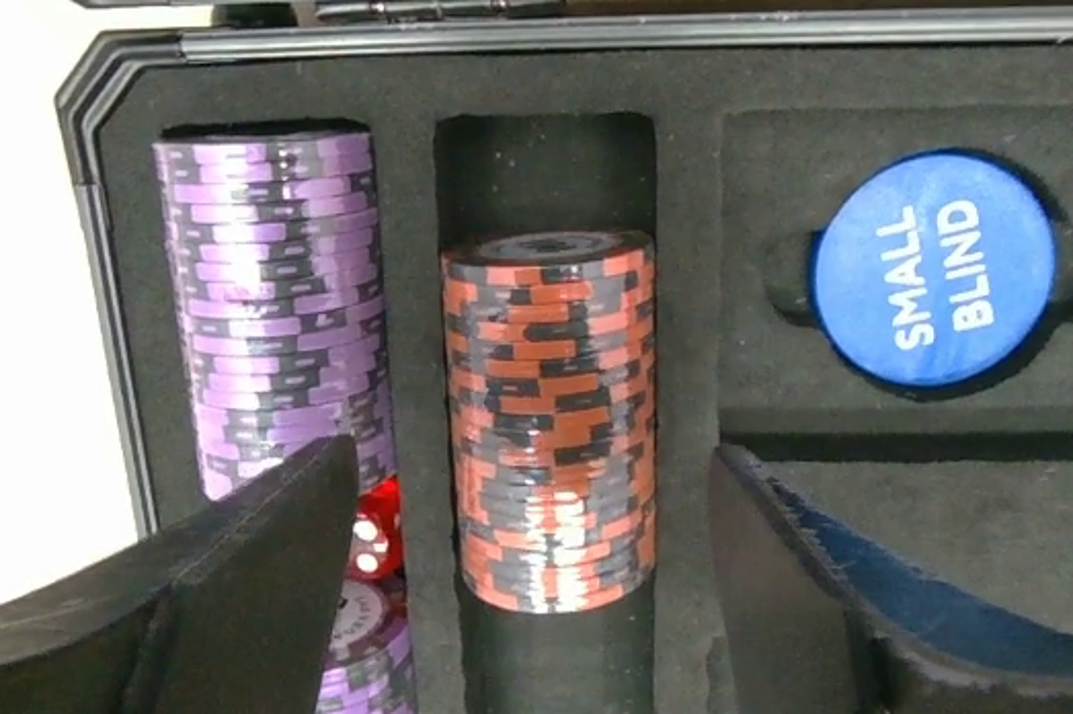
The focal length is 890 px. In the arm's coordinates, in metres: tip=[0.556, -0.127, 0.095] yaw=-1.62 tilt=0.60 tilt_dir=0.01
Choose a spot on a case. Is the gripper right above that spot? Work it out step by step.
Case: pixel (651, 17)
Spot straight below the gripper: (535, 439)
Error right in the picture ~ 0.020 m
Error up in the picture ~ 0.071 m
Picture right, in the arm's axes = (cos(yaw), sin(yaw)) = (cos(-1.62), sin(-1.62)) = (-0.049, -0.999)
Picture up, in the arm's axes = (-sin(yaw), cos(yaw)) = (0.999, -0.049)
Move = error right * picture right + error up * picture up = 0.020 * (-0.049, -0.999) + 0.071 * (0.999, -0.049) = (0.070, -0.023) m
Target = tip + move = (0.556, -0.127) + (0.070, -0.023) = (0.626, -0.150) m
Length of the move = sqrt(0.070**2 + (-0.023)**2) = 0.074 m
Lined up (within 0.02 m)? 0.074 >= 0.02, so no
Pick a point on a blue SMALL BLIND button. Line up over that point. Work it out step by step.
Blue SMALL BLIND button: pixel (936, 245)
Spot straight below the gripper: (535, 439)
Error right in the picture ~ 0.079 m
Error up in the picture ~ 0.030 m
Picture right, in the arm's axes = (cos(yaw), sin(yaw)) = (cos(-1.62), sin(-1.62)) = (-0.049, -0.999)
Picture up, in the arm's axes = (-sin(yaw), cos(yaw)) = (0.999, -0.049)
Move = error right * picture right + error up * picture up = 0.079 * (-0.049, -0.999) + 0.030 * (0.999, -0.049) = (0.026, -0.080) m
Target = tip + move = (0.556, -0.127) + (0.026, -0.080) = (0.582, -0.207) m
Length of the move = sqrt(0.026**2 + (-0.080)**2) = 0.084 m
Lined up already (within 0.02 m)? 0.084 >= 0.02, so no
